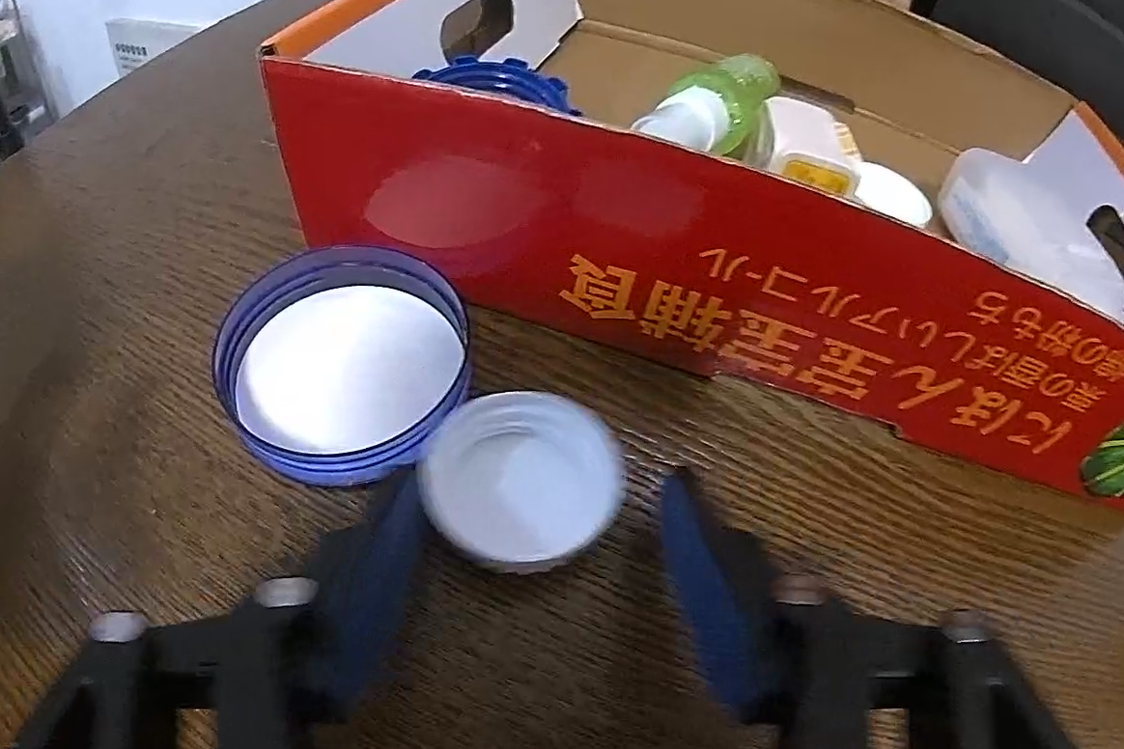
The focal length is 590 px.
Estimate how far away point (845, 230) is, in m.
0.105
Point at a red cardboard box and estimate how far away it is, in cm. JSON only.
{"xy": [586, 227], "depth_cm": 13.0}
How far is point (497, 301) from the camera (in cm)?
16.3
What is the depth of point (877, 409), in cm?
14.1
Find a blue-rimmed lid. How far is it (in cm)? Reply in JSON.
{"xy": [339, 361], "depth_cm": 15.0}
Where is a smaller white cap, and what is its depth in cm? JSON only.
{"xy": [521, 479], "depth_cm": 12.0}
